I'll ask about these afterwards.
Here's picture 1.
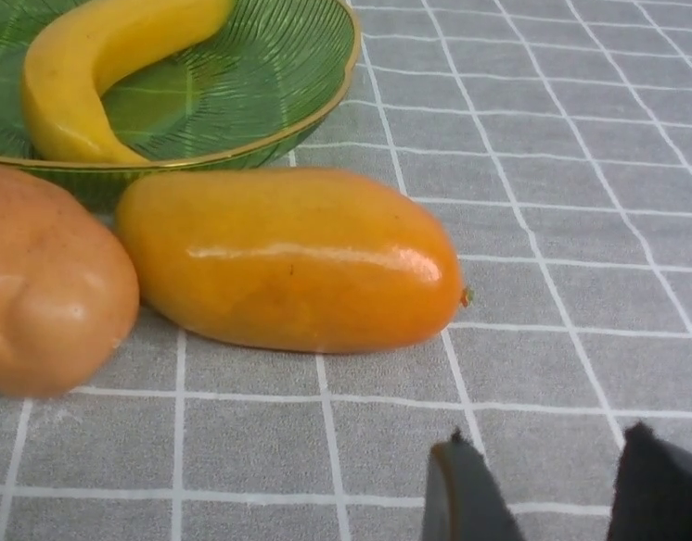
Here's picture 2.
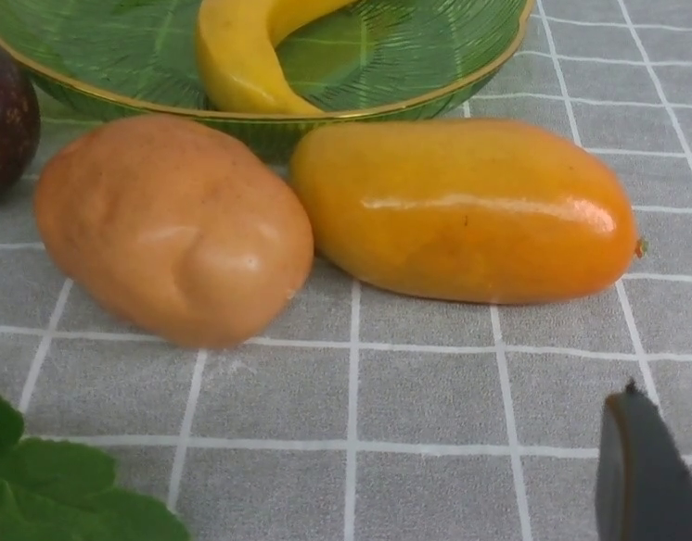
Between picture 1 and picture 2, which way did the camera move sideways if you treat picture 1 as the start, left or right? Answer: Left
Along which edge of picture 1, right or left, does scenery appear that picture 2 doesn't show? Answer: Right
